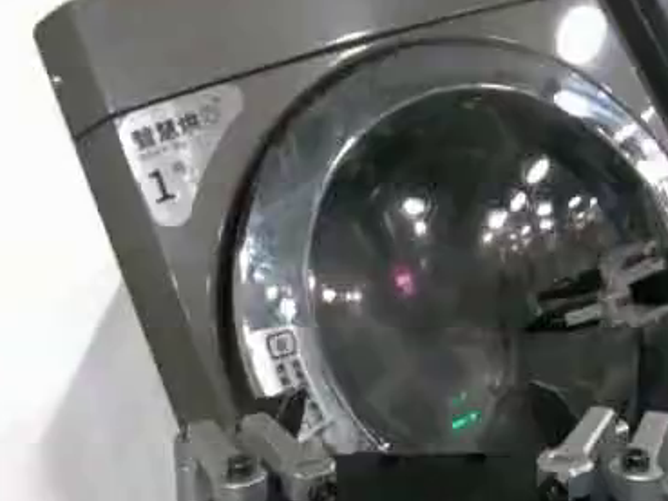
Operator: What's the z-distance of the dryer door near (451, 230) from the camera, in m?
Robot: 0.650
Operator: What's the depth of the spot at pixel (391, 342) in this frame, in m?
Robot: 0.608
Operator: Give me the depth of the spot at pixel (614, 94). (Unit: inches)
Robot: 26.9
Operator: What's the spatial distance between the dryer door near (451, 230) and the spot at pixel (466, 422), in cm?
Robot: 20.5
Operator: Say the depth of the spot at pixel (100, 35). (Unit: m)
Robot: 0.619
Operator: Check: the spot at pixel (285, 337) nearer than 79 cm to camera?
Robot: Yep
